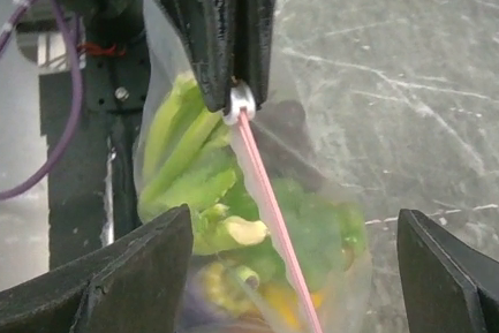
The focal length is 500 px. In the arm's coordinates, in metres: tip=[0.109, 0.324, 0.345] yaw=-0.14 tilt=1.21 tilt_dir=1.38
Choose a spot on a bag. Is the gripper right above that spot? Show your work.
Bag: at (225, 294)
Where the gripper would land: (268, 298)
Gap right in the image ≈ -0.025 m
Gap up in the image ≈ -0.014 m
Image right, in the arm's axes = (cos(yaw), sin(yaw)) = (cos(-0.14), sin(-0.14)) = (0.990, -0.140)
Image up, in the arm's axes = (-sin(yaw), cos(yaw)) = (0.140, 0.990)
Move = gap right * image right + gap up * image up = -0.025 * (0.990, -0.140) + (-0.014) * (0.140, 0.990) = (-0.027, -0.010) m
Target = tip + move = (0.109, 0.324) + (-0.027, -0.010) = (0.082, 0.314) m
Length of the move = sqrt((-0.027)^2 + (-0.010)^2) = 0.029 m
Lined up (within 0.02 m)? 0.029 >= 0.02, so no
